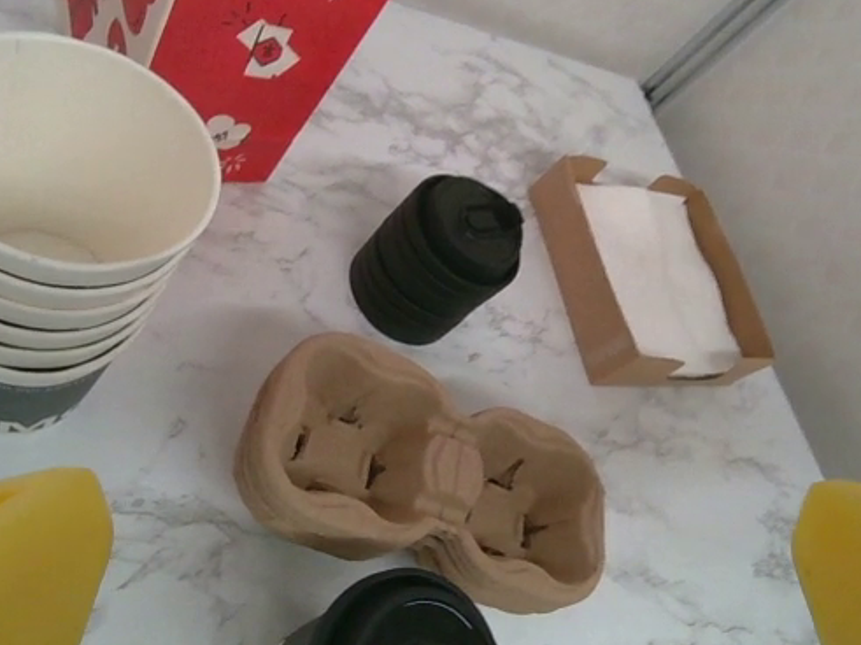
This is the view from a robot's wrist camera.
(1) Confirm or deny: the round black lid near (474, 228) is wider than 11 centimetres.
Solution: No
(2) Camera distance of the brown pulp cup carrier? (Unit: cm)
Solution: About 38.7 centimetres
